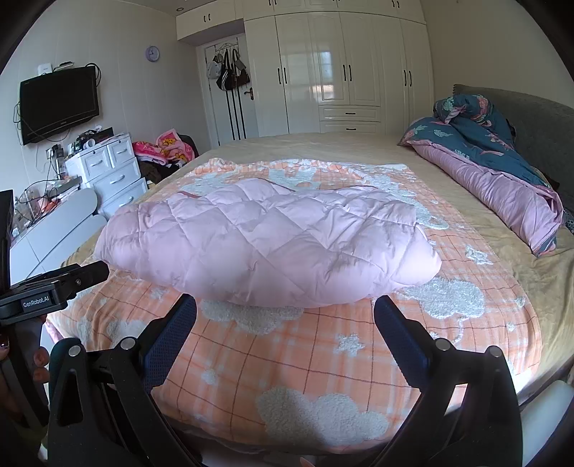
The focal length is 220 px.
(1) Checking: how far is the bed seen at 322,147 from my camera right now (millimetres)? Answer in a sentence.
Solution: Seen from the camera, the bed seen at 322,147 lies at a depth of 1214 mm.
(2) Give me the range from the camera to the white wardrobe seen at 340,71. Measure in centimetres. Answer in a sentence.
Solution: The depth of the white wardrobe seen at 340,71 is 210.6 cm.
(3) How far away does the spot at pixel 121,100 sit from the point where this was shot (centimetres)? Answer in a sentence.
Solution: The distance from the camera to the spot at pixel 121,100 is 141.2 cm.
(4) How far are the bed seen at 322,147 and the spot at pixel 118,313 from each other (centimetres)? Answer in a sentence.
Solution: The straight-line distance between the bed seen at 322,147 and the spot at pixel 118,313 is 124.3 cm.
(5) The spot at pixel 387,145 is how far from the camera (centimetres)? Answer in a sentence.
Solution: Seen from the camera, the spot at pixel 387,145 lies at a depth of 126.2 cm.
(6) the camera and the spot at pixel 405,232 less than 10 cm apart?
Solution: No.
